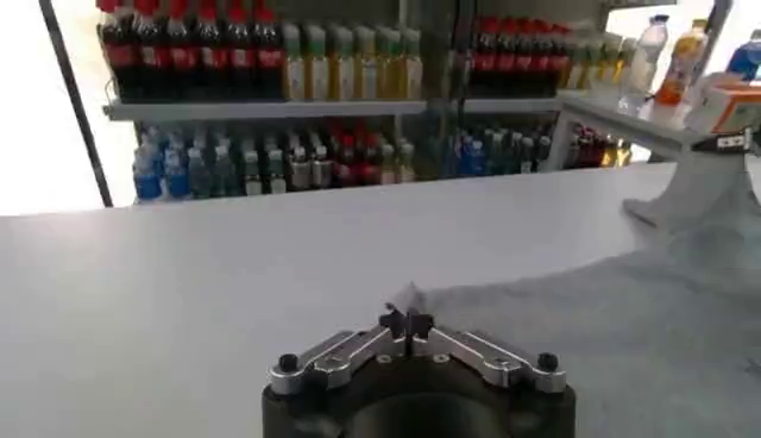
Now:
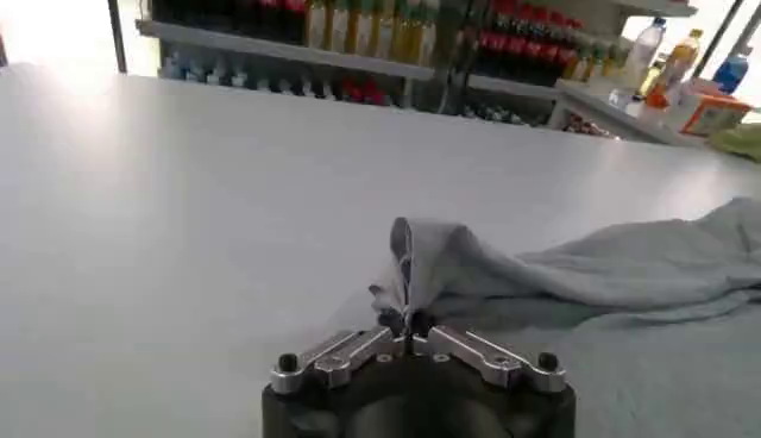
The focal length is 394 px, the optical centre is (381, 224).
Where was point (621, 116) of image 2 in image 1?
[634, 122]
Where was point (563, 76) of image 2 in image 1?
[560, 85]
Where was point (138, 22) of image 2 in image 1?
[106, 107]
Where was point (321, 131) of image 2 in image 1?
[336, 248]
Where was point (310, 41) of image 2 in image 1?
[291, 95]
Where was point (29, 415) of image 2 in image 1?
out of view
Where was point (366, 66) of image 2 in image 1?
[353, 110]
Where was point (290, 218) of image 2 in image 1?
out of view
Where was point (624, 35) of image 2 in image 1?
[611, 30]
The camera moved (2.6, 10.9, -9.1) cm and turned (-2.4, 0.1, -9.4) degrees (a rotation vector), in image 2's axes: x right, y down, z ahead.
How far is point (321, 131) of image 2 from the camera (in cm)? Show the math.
Match in image 1: (336, 248)
Lens distortion: small
Corrected for the turn = (336, 248) rotated by (2.4, -0.1, 9.4) degrees = (333, 224)
Shift in y = 224 − 131 = 93 px
Pixels from centre = 224 − 224 = 0 px
Depth = (focal length × move down − pixels from centre × move ahead) ÷ shift = (394 × 10.9 − 0 × (-9.1)) ÷ 93 = (4294.6 − 0) ÷ 93 = 4294.6 ÷ 93 = 46.2 cm
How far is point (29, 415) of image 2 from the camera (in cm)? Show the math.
Match in image 1: out of view, so can't triangulate
Estimated depth ≈ 15.3 cm
